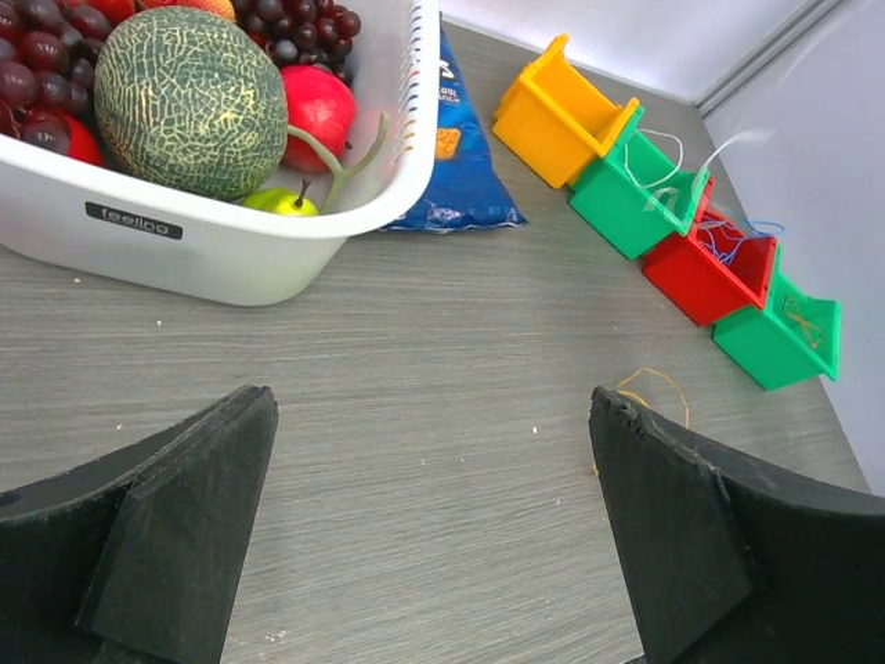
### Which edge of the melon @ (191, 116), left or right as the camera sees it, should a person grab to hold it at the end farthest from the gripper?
left

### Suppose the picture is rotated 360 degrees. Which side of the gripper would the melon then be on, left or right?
left

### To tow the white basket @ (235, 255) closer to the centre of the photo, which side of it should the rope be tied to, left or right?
right

